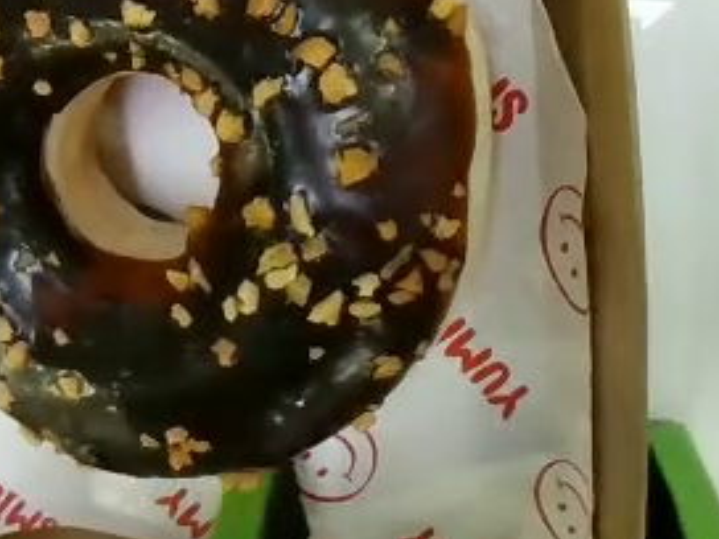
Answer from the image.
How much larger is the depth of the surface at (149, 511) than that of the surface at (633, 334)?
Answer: approximately 6.0 centimetres
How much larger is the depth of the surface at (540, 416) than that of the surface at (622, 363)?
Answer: approximately 2.9 centimetres
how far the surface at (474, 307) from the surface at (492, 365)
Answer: approximately 1.0 centimetres
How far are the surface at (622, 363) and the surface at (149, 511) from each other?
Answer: approximately 9.7 centimetres
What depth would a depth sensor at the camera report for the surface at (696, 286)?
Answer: approximately 13.7 centimetres
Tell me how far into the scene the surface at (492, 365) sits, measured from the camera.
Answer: approximately 14.8 centimetres
